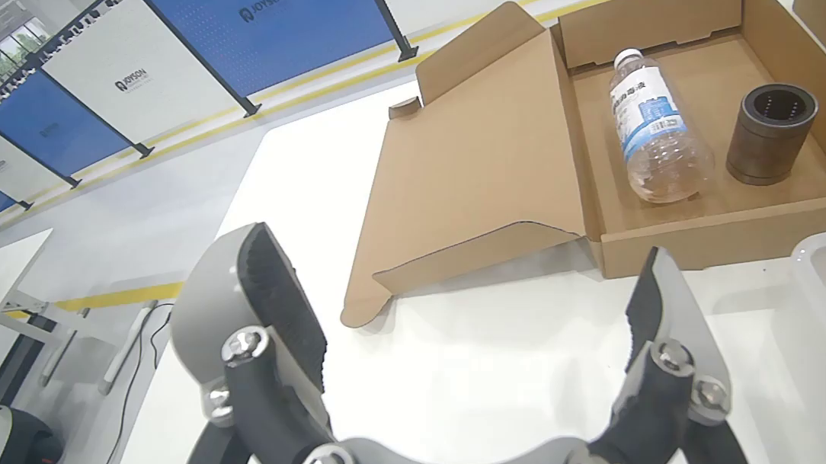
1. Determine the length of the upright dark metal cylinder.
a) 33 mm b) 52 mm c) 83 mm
c
